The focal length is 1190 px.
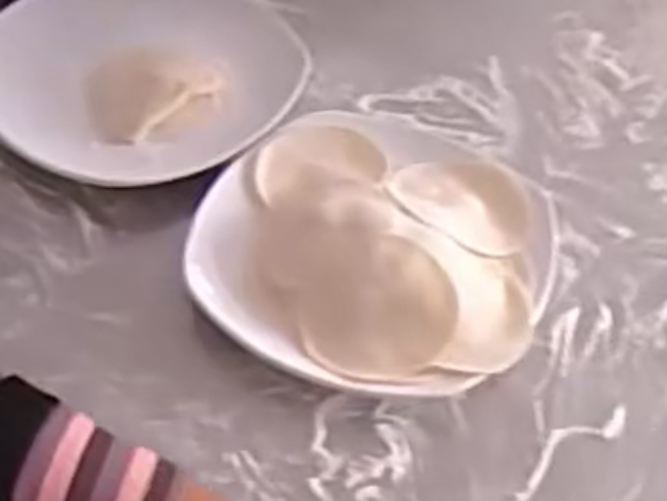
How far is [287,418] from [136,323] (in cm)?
9.2

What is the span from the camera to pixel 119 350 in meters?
0.58

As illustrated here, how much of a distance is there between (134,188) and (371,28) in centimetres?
19.7

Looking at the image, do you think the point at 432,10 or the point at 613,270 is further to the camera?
the point at 432,10

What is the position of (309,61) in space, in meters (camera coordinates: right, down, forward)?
(-0.015, -0.113, 0.711)

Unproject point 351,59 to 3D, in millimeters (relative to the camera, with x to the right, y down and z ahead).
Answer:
(11, -116, 727)

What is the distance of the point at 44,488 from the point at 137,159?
298 mm

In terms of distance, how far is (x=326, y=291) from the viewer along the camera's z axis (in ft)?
1.91

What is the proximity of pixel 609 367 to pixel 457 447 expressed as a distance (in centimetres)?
9.3

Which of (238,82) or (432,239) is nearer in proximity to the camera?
(432,239)

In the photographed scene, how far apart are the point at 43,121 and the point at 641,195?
0.34 metres

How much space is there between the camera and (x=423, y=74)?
2.360 ft

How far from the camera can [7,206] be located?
645mm

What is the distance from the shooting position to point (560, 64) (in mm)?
741

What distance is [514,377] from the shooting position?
58.3 centimetres

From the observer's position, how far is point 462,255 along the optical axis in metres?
0.61

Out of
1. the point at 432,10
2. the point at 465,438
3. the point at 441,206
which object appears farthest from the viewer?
the point at 432,10

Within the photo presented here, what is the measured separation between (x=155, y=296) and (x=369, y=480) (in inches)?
5.73

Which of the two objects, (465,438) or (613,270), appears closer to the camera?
(465,438)

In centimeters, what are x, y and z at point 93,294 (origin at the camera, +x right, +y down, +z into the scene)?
(-12.1, 2.2, 60.2)

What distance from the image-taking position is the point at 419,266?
58.0 centimetres

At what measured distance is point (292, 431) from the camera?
0.56 m

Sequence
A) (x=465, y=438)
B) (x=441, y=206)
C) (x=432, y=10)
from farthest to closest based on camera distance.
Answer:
(x=432, y=10)
(x=441, y=206)
(x=465, y=438)
